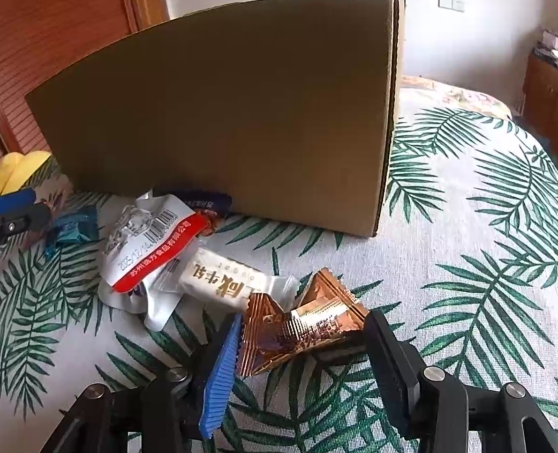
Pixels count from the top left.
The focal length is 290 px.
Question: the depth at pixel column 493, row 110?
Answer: 796 millimetres

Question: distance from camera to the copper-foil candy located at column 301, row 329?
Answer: 103 millimetres

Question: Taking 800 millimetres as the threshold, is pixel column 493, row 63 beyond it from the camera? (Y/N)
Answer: Y

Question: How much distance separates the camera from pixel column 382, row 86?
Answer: 90 millimetres

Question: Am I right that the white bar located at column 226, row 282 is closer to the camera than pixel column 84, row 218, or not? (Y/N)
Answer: Y

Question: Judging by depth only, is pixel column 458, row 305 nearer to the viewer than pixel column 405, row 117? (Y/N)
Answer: Y

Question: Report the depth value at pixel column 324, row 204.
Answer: 146 millimetres

